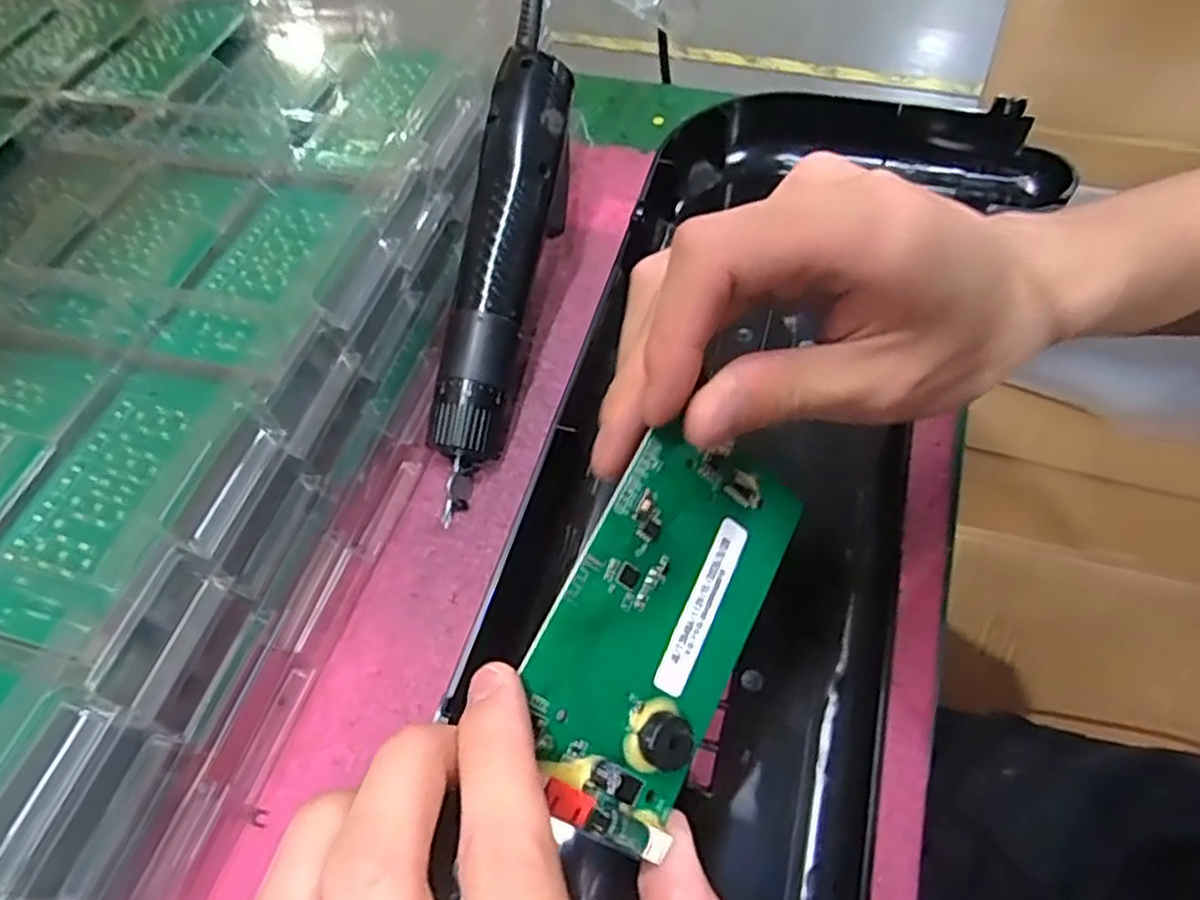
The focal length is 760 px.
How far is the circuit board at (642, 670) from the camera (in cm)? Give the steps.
Opposite edges: (715, 456), (560, 842)
Real size ≈ 10.7 cm
Size in pixels = sqrt((715 - 560)^2 + (842 - 456)^2) = 416 px
Distance from the camera = focal length * real size / size in pixels = 760 * 10.7 / 416 = 19.5 cm
